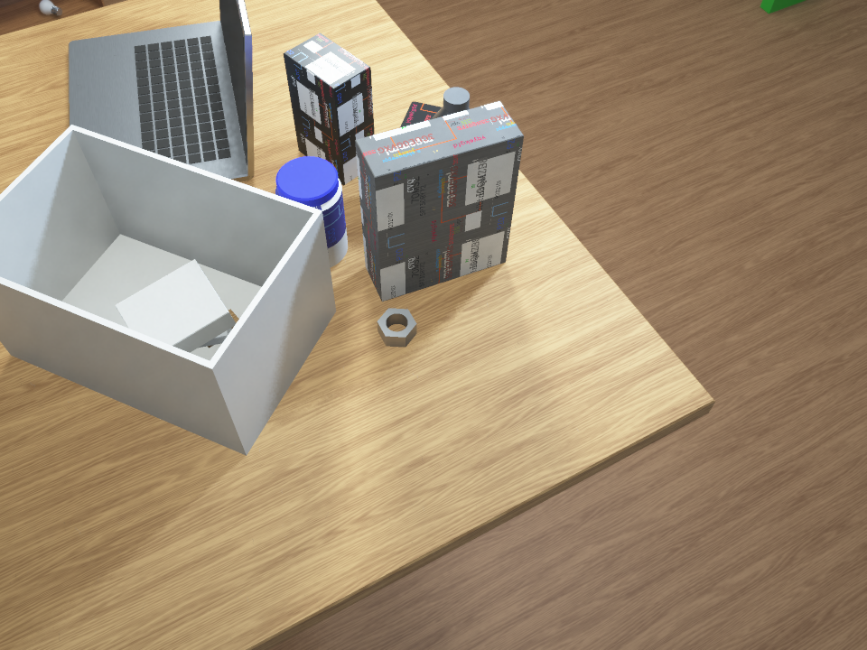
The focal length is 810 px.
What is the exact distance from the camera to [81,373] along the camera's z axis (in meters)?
0.84

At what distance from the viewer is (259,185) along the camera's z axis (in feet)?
3.44

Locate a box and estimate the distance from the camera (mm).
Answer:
(330,102), 946 mm

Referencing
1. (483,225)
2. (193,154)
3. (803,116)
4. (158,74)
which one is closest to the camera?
(483,225)

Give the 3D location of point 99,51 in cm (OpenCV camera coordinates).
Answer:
(-48.6, -39.8, 117.8)

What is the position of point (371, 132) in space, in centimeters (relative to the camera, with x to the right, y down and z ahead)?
(-7.8, -24.4, 102.4)

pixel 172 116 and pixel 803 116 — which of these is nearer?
pixel 172 116

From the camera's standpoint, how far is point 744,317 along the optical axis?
2.08 meters

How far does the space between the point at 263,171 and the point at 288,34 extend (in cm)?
29.0

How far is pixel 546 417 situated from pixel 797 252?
5.358 ft

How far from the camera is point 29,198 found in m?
0.83

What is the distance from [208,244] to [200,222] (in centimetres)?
3.6

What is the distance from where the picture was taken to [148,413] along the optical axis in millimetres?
856

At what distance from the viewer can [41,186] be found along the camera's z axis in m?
0.84

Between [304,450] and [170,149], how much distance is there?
47.9 centimetres

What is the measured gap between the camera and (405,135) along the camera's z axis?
0.81 m

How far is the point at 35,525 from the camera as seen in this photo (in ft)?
2.58

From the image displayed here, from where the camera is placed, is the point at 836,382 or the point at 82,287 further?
the point at 836,382
